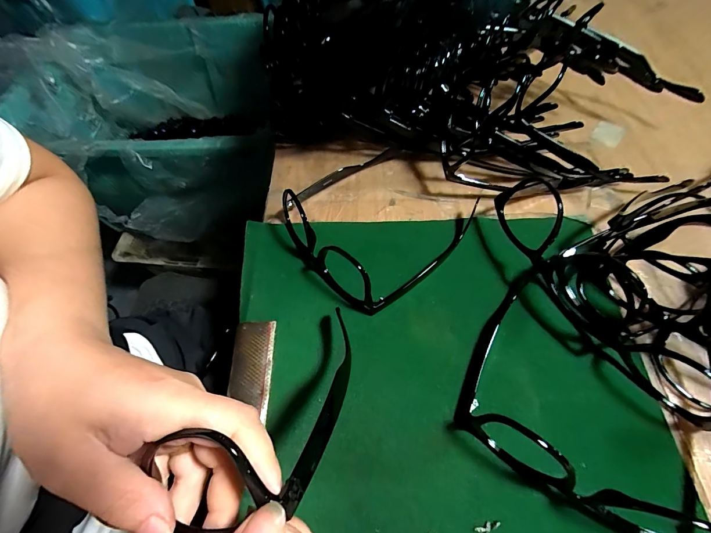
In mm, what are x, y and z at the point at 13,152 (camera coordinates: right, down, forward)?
(-236, -78, 225)

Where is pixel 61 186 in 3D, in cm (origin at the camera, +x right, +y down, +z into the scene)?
(-22.8, -6.2, 25.3)

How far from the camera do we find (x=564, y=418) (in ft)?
0.775

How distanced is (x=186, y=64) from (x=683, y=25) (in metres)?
1.048

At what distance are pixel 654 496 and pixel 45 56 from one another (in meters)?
1.199

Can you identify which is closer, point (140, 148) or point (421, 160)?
point (421, 160)

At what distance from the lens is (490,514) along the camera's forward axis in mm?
209

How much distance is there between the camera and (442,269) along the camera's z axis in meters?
0.298

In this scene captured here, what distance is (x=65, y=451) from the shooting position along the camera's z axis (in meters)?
0.129

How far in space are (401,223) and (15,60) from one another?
0.942 m

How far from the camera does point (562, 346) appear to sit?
0.851ft

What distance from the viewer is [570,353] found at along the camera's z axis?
0.257 meters

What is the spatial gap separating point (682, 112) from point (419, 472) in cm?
45.0

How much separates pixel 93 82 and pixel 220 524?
1033mm

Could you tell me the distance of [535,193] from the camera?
33.4 cm

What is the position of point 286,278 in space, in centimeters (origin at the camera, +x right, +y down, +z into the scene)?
(-6.4, 1.2, 30.3)

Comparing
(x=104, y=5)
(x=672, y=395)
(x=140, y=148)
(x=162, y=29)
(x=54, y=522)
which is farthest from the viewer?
(x=104, y=5)

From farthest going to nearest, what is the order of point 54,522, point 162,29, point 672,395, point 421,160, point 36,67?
point 162,29
point 36,67
point 421,160
point 672,395
point 54,522

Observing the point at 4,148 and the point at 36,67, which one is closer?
the point at 4,148

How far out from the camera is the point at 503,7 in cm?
33.9

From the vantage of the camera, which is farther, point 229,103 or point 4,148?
point 229,103

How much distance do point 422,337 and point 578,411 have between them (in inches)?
4.79

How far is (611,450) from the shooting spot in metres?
0.225
